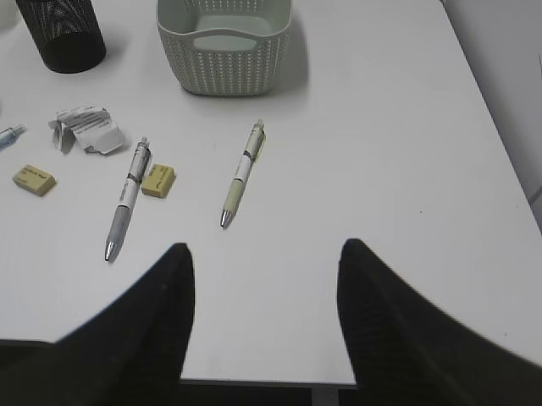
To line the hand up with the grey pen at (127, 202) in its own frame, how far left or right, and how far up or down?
128mm left, then 102mm down

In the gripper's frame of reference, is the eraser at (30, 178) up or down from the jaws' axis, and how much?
85mm down

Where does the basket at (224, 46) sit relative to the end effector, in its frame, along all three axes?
41mm left, then 25mm up, then 387mm forward

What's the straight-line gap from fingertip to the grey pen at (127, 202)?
302mm

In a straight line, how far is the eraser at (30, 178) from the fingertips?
365mm

